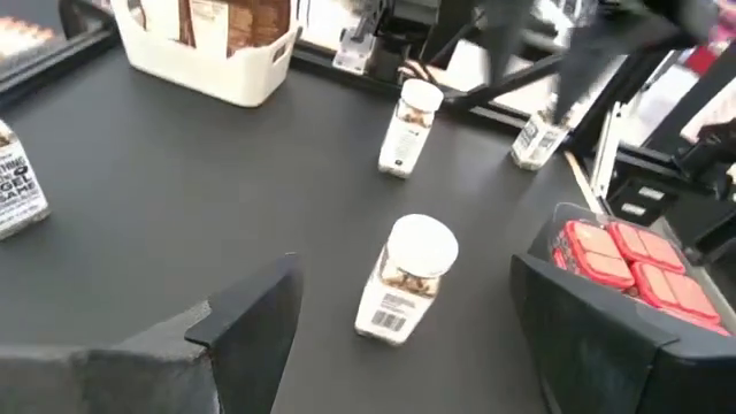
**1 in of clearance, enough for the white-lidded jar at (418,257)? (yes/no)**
no

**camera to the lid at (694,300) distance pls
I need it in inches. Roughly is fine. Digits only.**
12

